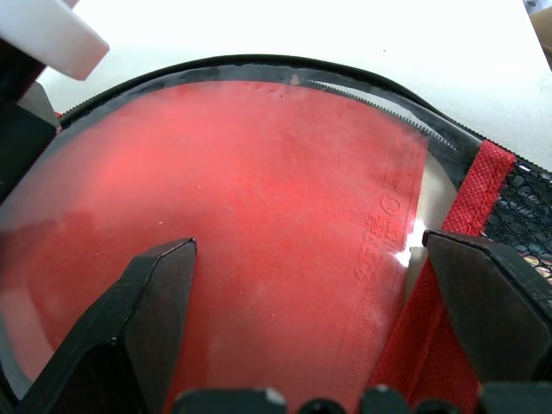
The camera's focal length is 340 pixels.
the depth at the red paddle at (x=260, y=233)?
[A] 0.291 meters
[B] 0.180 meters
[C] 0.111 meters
C
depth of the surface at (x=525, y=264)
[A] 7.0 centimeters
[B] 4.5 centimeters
A
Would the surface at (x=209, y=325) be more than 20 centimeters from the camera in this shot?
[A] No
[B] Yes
A
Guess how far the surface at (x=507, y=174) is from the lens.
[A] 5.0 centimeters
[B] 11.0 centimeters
B
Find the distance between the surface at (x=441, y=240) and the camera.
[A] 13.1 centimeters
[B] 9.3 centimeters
B
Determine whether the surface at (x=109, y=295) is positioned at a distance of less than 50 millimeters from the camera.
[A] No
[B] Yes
A
